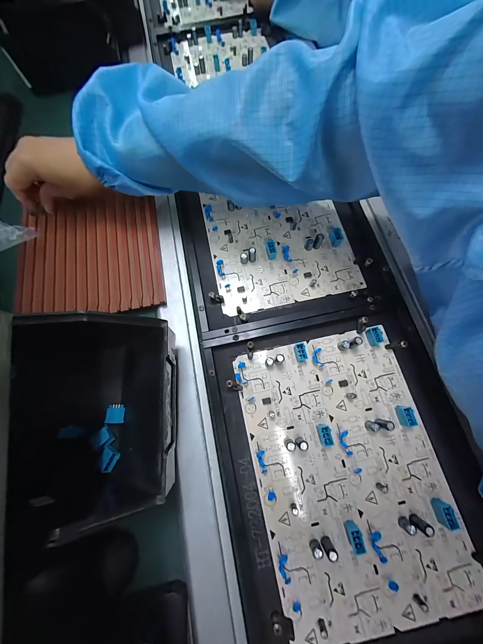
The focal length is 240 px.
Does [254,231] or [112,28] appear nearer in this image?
[254,231]

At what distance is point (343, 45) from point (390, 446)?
34.5 centimetres

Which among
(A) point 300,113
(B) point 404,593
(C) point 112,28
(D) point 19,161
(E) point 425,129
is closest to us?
(E) point 425,129

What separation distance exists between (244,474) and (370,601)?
0.497 feet

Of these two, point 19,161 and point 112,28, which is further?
point 112,28

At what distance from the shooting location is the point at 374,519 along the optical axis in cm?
23.3

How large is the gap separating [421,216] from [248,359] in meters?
0.21

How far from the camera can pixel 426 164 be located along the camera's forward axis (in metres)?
0.17

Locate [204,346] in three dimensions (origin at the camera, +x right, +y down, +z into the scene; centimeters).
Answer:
(-4.4, 3.0, 28.2)

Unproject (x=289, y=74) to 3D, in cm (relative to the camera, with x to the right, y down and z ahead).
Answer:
(3.9, -20.1, 19.1)

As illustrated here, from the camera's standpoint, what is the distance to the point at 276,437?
25.8 centimetres

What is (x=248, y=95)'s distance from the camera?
0.651 feet

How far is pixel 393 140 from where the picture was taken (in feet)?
0.54

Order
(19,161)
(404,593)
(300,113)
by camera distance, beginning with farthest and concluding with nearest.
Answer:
(19,161), (404,593), (300,113)

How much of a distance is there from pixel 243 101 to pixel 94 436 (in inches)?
13.76

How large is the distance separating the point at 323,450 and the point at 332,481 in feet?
0.10

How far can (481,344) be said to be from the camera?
18.6cm

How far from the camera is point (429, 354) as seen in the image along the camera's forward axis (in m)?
0.28

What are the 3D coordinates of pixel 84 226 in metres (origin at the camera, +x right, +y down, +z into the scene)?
(-0.210, -0.127, 0.314)

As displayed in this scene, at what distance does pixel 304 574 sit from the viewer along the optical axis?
0.22 m

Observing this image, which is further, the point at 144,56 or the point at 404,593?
the point at 144,56

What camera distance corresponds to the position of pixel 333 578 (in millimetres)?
221

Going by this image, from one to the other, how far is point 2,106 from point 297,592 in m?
0.75
